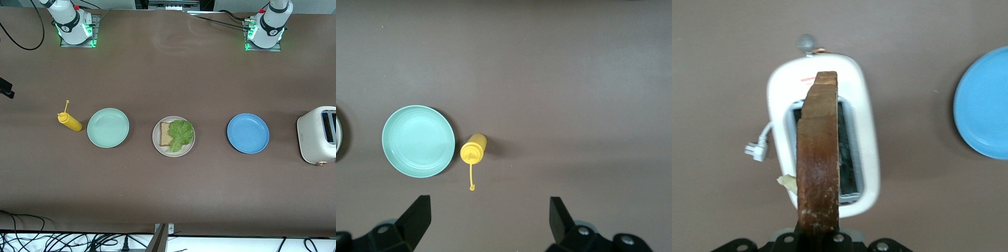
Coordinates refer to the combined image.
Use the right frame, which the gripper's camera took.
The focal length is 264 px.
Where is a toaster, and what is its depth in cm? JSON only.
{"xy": [865, 136], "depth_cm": 33.7}
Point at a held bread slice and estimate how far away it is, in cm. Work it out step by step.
Location: (818, 156)
Opposite edges: (796, 153), (837, 153)
Size in pixels = 837 - 796 = 41 px
Physical size ≈ 2.0 cm
Depth = focal length · physical size / size in pixels = 264 · 2.0 / 41 = 12.9 cm
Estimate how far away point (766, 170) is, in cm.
52.4
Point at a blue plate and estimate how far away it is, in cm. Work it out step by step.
Location: (1007, 102)
Opposite edges: (1002, 48), (1002, 159)
Size in pixels = 159 - 48 = 111 px
Physical size ≈ 19.7 cm
Depth = focal length · physical size / size in pixels = 264 · 19.7 / 111 = 46.9 cm
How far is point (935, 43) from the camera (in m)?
0.462
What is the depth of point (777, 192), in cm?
53.2
